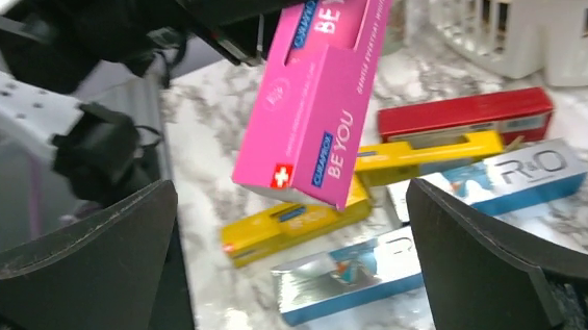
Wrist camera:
Q: Can you tell me the distance from the gripper's fingers to the red carton seen at (x=518, y=112)?
A: 37.5 cm
Q: Give the distance from the end effector fingertips to the shiny silver-blue rectangular toothpaste carton seen at (x=320, y=284).
A: 24.7 cm
Q: I need to line up with the yellow carton seen at (x=257, y=236). How far sideways?
A: 4.3 cm left
